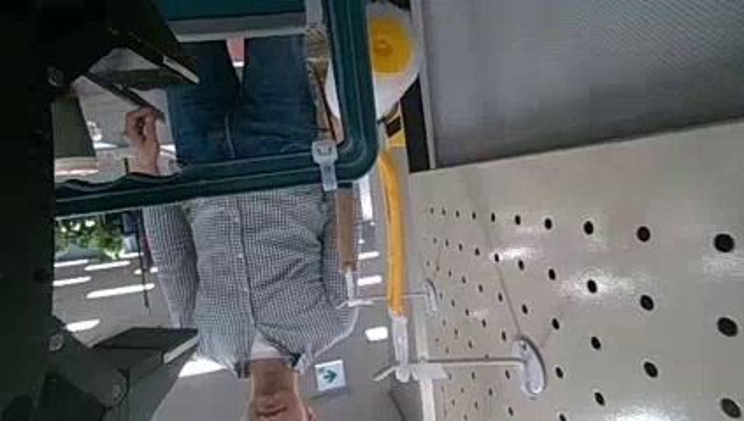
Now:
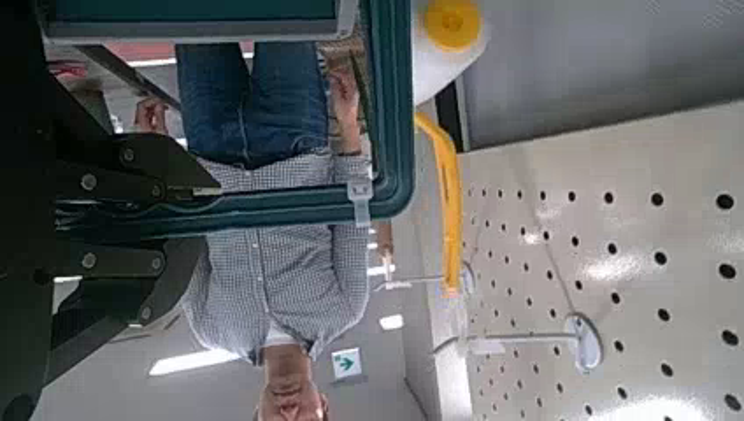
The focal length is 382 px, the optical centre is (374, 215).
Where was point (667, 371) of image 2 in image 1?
[600, 399]
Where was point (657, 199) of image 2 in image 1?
[588, 227]
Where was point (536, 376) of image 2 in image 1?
[490, 398]
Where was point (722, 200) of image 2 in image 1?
[641, 233]
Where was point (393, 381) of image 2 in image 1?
[378, 394]
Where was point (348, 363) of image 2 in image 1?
[332, 376]
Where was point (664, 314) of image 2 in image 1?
[595, 342]
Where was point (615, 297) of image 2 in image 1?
[555, 323]
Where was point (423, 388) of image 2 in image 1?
[407, 402]
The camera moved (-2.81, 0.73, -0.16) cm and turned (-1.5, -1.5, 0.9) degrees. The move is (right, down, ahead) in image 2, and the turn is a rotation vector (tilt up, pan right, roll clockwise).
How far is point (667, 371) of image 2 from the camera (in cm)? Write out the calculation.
Same point in image 1: (600, 399)
Lens distortion: small
Without the rotation = (600, 399) rotated by (1.5, 1.5, -0.9) degrees = (614, 386)
Parallax in x = 614 - 667 = -53 px
Pixels from centre = 614 - 374 = 240 px
Depth = (focal length * move right - pixels from centre * move ahead) / parallax = (382 * (-2.81) - 240 * (-0.16)) / (-53) = (-1073.42 - (-38.4)) / (-53) = -1035.02 / (-53) = 19.5 cm
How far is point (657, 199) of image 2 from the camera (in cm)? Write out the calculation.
Same point in image 1: (588, 227)
Lens distortion: small
Without the rotation = (588, 227) rotated by (1.5, 1.5, -0.9) degrees = (601, 214)
Parallax in x = 601 - 657 = -56 px
Pixels from centre = 601 - 374 = 227 px
Depth = (focal length * move right - pixels from centre * move ahead) / parallax = (382 * (-2.81) - 227 * (-0.16)) / (-56) = (-1073.42 - (-36.32)) / (-56) = -1037.1 / (-56) = 18.5 cm
